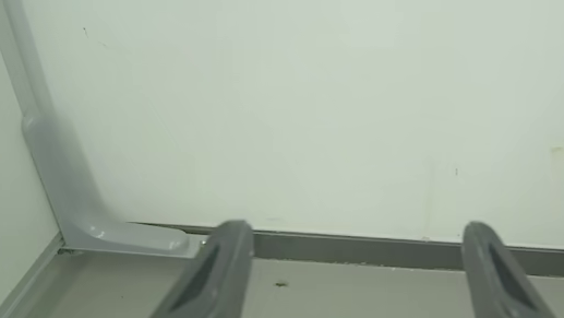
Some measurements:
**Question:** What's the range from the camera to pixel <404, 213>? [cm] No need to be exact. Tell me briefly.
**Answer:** Measured from the camera, pixel <404, 213> is 73 centimeters away.

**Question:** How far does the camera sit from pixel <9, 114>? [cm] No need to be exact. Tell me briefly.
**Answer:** The distance between the lens and pixel <9, 114> is 66 centimeters.

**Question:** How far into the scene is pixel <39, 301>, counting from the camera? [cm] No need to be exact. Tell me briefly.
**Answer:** Pixel <39, 301> lies at roughly 73 centimeters from the camera.

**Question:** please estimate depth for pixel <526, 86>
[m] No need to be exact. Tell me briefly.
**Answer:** Pixel <526, 86> lies at roughly 0.61 meters from the camera.

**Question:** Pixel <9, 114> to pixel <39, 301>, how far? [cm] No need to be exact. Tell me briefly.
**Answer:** As the crow flies, pixel <9, 114> to pixel <39, 301> is 25 centimeters.

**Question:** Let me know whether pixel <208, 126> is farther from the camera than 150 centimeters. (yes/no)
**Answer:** No

